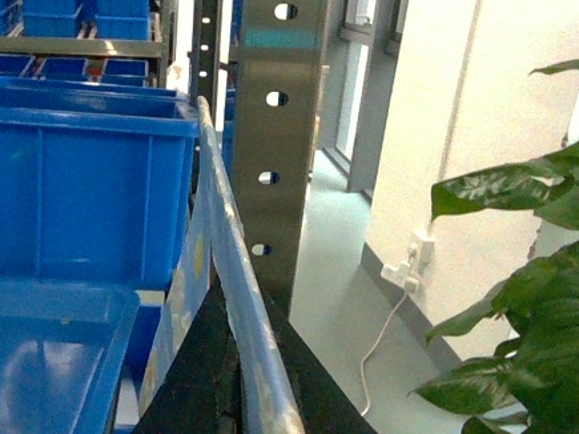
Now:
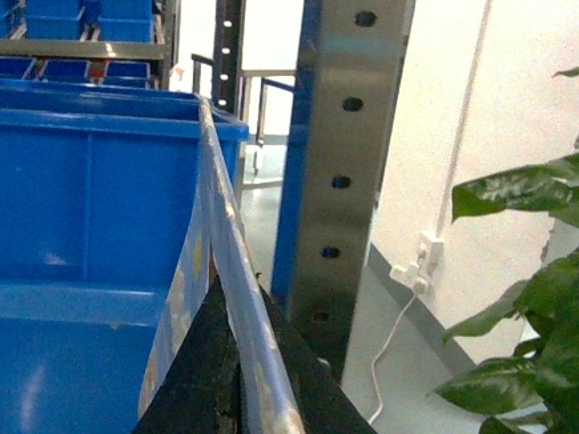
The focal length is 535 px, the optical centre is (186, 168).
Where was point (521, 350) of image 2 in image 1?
[502, 350]
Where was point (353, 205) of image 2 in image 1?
[283, 201]
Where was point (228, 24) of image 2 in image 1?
[206, 21]
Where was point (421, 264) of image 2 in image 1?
[412, 263]
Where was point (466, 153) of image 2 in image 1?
[457, 153]
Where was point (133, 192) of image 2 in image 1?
[84, 187]
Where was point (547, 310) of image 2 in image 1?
[525, 310]
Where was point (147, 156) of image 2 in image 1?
[97, 151]
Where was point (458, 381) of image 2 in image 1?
[440, 380]
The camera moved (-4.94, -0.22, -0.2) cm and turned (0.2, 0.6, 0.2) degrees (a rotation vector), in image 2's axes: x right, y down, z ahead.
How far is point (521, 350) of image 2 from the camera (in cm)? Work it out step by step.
Match in image 1: (502, 350)
Lens distortion: small
Corrected for the turn = (502, 350) rotated by (-0.2, -0.6, -0.2) degrees = (495, 350)
Shift in x = 495 - 521 = -26 px
Pixels from centre = 495 - 186 = 309 px
Depth = (focal length * move right - pixels from centre * move ahead) / shift = (535 * (-4.94) - 309 * (-0.2)) / (-26) = (-2642.9 - (-61.8)) / (-26) = -2581.1 / (-26) = 99.3 cm
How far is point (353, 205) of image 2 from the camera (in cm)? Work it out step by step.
Match in image 1: (283, 201)
Lens distortion: small
Corrected for the turn = (283, 201) rotated by (-0.2, -0.6, -0.2) degrees = (277, 202)
Shift in x = 277 - 353 = -76 px
Pixels from centre = 277 - 186 = 91 px
Depth = (focal length * move right - pixels from centre * move ahead) / shift = (535 * (-4.94) - 91 * (-0.2)) / (-76) = (-2642.9 - (-18.2)) / (-76) = -2624.7 / (-76) = 34.5 cm
